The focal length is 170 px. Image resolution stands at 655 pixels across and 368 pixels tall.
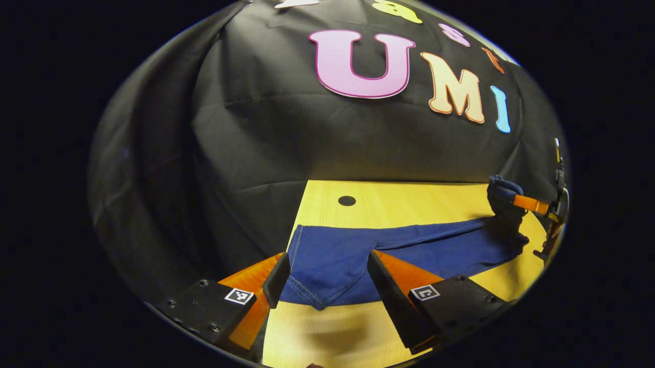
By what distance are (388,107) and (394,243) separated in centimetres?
40.8

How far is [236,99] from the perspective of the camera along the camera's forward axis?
37.6cm

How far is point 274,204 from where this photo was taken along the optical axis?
618 mm

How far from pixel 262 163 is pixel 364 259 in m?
0.447

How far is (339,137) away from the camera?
0.468 metres

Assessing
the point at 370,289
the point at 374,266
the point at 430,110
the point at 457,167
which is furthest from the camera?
the point at 457,167

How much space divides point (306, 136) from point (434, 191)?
0.516 metres

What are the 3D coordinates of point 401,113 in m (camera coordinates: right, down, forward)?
(0.220, -0.247, 0.400)

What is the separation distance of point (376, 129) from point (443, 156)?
0.954 ft

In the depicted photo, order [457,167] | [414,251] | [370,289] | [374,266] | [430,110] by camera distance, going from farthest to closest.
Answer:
1. [457,167]
2. [430,110]
3. [414,251]
4. [370,289]
5. [374,266]

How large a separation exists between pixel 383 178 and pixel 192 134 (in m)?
0.715

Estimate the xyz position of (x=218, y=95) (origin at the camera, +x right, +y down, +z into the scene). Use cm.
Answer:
(-34.5, -33.2, 35.5)

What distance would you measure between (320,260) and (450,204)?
0.490m

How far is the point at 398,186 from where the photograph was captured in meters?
0.560

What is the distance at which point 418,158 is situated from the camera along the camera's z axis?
0.496m

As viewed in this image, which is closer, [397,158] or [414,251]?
[414,251]

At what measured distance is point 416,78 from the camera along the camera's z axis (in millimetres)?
321

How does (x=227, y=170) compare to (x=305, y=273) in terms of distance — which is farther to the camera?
(x=227, y=170)

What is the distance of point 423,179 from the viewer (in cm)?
55.3

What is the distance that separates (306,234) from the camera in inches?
13.98

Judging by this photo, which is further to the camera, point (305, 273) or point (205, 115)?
point (205, 115)

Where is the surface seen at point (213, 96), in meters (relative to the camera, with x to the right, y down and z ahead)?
(-0.364, -0.332, 0.353)

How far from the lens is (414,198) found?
1.642 ft
